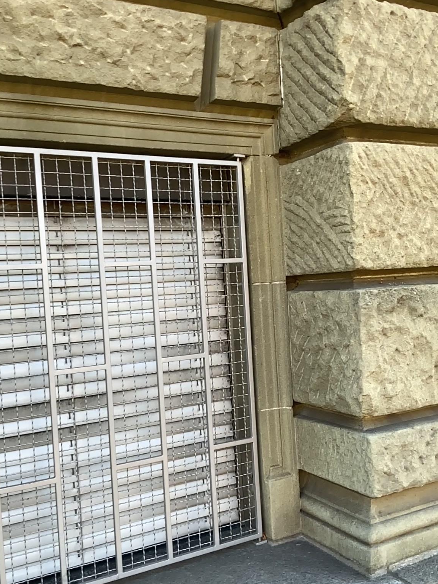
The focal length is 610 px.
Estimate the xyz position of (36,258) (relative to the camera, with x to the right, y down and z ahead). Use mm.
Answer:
(-643, -118, 2155)

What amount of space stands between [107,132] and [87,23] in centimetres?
35

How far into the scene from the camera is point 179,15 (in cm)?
218

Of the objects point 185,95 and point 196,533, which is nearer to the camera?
point 185,95

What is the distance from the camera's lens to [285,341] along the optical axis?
94.1 inches

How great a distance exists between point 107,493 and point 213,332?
2.37 ft

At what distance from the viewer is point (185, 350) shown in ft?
7.92

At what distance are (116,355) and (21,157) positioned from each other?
0.78 m

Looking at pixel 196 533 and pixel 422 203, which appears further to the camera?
pixel 196 533

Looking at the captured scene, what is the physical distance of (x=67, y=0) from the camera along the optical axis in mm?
1989

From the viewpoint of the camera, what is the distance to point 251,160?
7.79 ft

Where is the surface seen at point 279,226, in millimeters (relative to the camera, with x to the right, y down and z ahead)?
(239, -257, 2395)

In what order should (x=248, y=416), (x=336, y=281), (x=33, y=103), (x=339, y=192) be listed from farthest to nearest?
(x=248, y=416)
(x=336, y=281)
(x=339, y=192)
(x=33, y=103)

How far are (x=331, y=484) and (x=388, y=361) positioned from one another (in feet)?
1.82

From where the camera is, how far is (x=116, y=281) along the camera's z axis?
2.31 meters

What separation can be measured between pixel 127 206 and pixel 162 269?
27cm

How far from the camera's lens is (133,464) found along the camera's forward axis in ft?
7.62

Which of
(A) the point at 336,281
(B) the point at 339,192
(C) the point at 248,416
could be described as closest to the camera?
(B) the point at 339,192

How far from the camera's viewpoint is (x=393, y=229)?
7.06 feet

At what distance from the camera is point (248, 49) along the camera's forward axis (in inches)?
90.2

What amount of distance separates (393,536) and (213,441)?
2.50 ft

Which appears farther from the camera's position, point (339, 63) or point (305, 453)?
point (305, 453)

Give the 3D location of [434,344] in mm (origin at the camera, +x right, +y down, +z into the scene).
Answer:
(787, 191, 2198)
